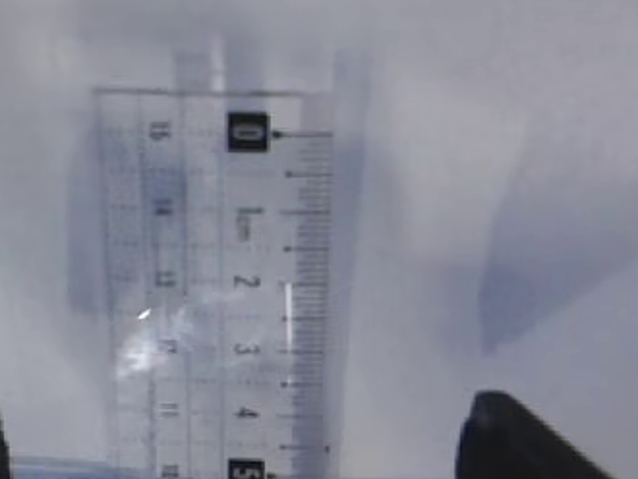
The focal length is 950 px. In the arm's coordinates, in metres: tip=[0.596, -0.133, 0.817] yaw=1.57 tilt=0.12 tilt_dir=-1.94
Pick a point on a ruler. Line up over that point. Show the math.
Ruler: pixel (215, 178)
Going straight down, the gripper lands at: (228, 397)
Error right in the picture: about -0.002 m
Error up in the picture: about 0.032 m
Picture right, in the arm's axes = (cos(yaw), sin(yaw)) = (cos(1.57), sin(1.57)) = (0.001, 1.000)
Picture up, in the arm's axes = (-sin(yaw), cos(yaw)) = (-1.000, 0.001)
Move = error right * picture right + error up * picture up = -0.002 * (0.001, 1.000) + 0.032 * (-1.000, 0.001) = (-0.032, -0.002) m
Goal = tip + move = (0.596, -0.133) + (-0.032, -0.002) = (0.564, -0.135) m
Length of the move = sqrt((-0.032)^2 + (-0.002)^2) = 0.032 m
Already lined up (within 0.02 m)? 0.032 >= 0.02, so no
